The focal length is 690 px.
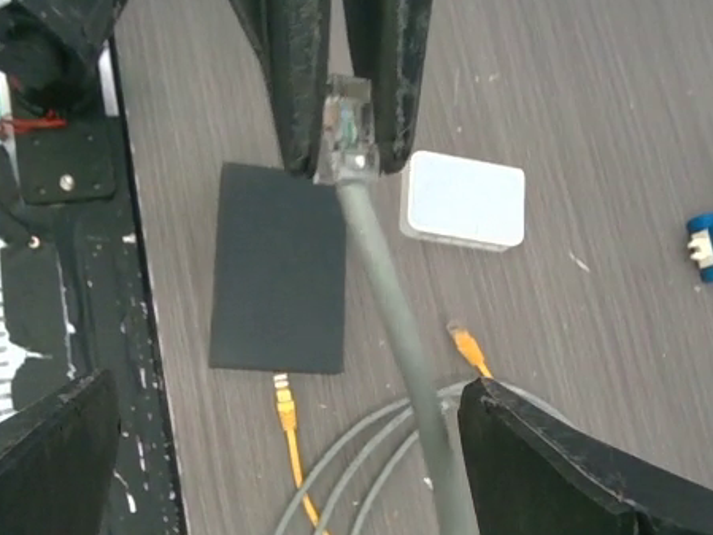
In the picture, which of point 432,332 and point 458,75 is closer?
point 432,332

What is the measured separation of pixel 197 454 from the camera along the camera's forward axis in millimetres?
494

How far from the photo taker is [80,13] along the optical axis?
414 mm

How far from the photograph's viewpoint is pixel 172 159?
545 millimetres

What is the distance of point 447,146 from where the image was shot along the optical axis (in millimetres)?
620

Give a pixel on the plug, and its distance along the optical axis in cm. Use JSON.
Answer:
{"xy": [345, 126], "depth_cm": 13.9}

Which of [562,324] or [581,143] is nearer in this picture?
[562,324]

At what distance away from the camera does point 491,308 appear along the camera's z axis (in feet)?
1.947

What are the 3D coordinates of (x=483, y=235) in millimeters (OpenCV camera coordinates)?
(104, -26, 583)

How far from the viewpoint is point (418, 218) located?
0.569 m

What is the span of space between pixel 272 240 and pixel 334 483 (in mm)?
192

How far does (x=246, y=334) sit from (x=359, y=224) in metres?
0.374

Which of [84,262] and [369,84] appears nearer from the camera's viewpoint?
[369,84]

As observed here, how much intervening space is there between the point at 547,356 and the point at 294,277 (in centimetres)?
23.2

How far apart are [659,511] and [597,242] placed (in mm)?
600

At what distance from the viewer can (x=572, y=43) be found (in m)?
0.690

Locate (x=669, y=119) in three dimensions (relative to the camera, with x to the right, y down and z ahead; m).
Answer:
(0.302, -0.142, 0.700)

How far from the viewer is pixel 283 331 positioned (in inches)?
20.20
